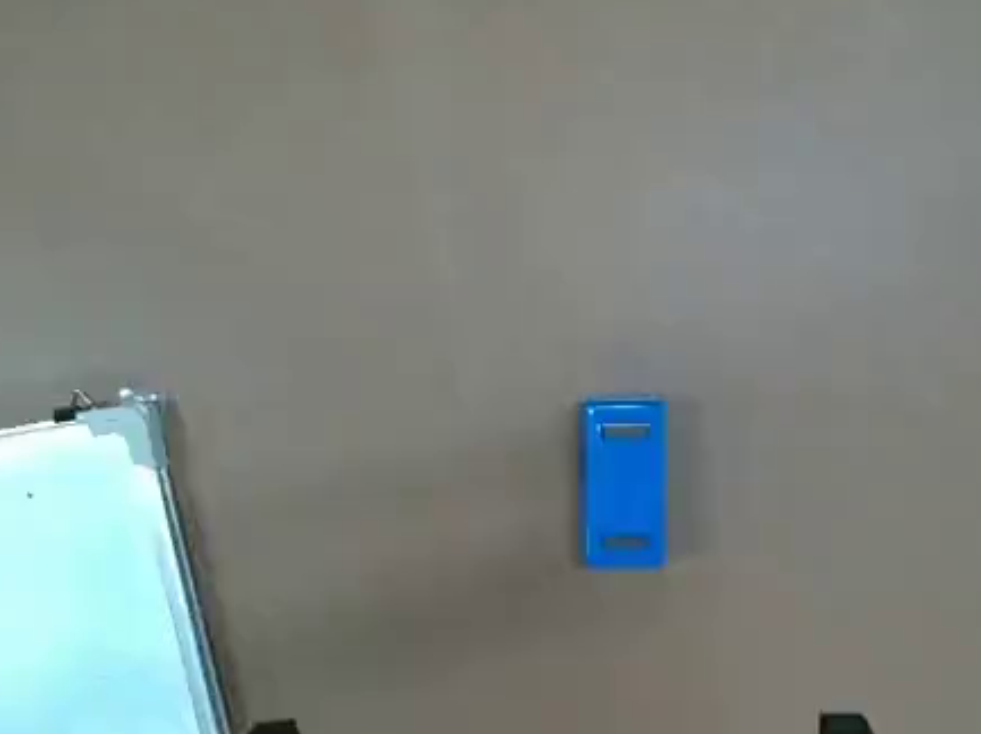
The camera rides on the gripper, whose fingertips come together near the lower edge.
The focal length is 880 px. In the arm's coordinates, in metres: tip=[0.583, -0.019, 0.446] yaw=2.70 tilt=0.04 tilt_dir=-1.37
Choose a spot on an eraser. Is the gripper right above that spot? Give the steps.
Eraser: pixel (619, 481)
Spot straight below the gripper: (621, 447)
Offset right in the image: about -0.002 m
Offset up in the image: about -0.021 m
Image right, in the arm's axes = (cos(yaw), sin(yaw)) = (cos(2.70), sin(2.70)) = (-0.904, 0.427)
Image up, in the arm's axes = (-sin(yaw), cos(yaw)) = (-0.427, -0.904)
Move = offset right * image right + offset up * image up = -0.002 * (-0.904, 0.427) + (-0.021) * (-0.427, -0.904) = (0.011, 0.018) m
Goal = tip + move = (0.583, -0.019) + (0.011, 0.018) = (0.594, -0.001) m
Distance to move = sqrt(0.011^2 + 0.018^2) = 0.021 m
Lined up (within 0.02 m)? 0.021 >= 0.02, so no
